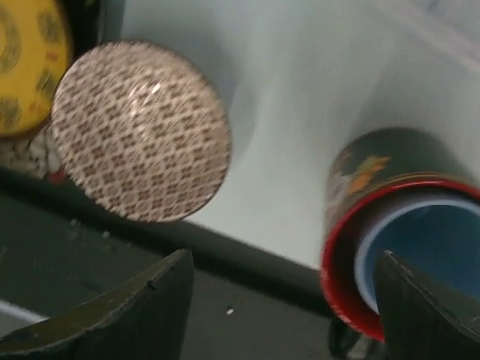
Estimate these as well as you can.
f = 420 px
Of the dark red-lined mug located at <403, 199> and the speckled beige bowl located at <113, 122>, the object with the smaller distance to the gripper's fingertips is the dark red-lined mug.
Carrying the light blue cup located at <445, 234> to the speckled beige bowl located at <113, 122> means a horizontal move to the left in the frame.
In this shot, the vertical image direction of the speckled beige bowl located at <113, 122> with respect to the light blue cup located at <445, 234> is up.
